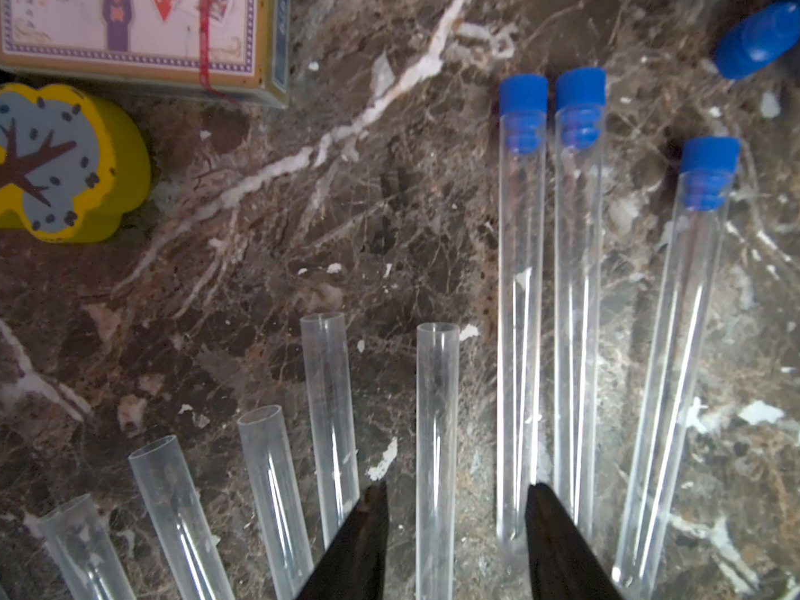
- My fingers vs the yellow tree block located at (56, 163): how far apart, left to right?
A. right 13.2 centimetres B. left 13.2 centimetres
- B
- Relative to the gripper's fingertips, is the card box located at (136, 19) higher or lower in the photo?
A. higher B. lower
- A
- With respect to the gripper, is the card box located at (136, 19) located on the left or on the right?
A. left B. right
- A
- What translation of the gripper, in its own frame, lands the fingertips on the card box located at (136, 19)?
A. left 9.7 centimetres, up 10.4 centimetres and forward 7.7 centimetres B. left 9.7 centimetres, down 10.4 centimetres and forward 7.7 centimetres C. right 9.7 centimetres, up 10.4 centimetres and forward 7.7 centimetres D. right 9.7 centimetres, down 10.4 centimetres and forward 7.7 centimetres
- A
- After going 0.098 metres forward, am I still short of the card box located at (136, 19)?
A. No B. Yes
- A
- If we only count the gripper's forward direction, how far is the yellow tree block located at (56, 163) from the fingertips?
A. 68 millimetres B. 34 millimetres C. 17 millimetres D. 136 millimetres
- A
